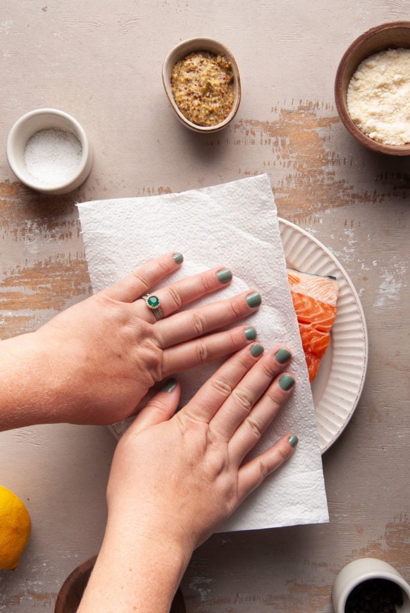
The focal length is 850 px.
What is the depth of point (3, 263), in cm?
79.3
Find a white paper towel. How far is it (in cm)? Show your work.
Position in the image: (252, 265)
Opposite edges: (169, 194), (323, 520)
Span in the image = √((323 − 169)² + (520 − 194)²) = 361 px
True span ≈ 30.2 cm
Distance = focal length × true span ÷ span in the image = 850 × 30.2 ÷ 361 = 71.1 cm
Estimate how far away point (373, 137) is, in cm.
74.0
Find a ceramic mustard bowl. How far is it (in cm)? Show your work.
Position in the image: (203, 86)
Opposite edges: (193, 39), (211, 131)
Span in the image = √((211 − 193)² + (131 − 39)²) = 94 px
True span ≈ 8.4 cm
Distance = focal length × true span ÷ span in the image = 850 × 8.4 ÷ 94 = 76.0 cm
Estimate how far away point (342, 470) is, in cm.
78.0
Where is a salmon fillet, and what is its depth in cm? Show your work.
Position in the image: (313, 313)
Opposite edges: (310, 275), (310, 382)
Span in the image = 382 − 275 = 107 px
True span ≈ 9.2 cm
Distance = focal length × true span ÷ span in the image = 850 × 9.2 ÷ 107 = 73.1 cm
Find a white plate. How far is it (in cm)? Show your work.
Position in the image: (343, 337)
Opposite edges: (312, 236), (339, 434)
Span in the image = √((339 − 312)² + (434 − 236)²) = 200 px
True span ≈ 17.6 cm
Distance = focal length × true span ÷ span in the image = 850 × 17.6 ÷ 200 = 74.8 cm
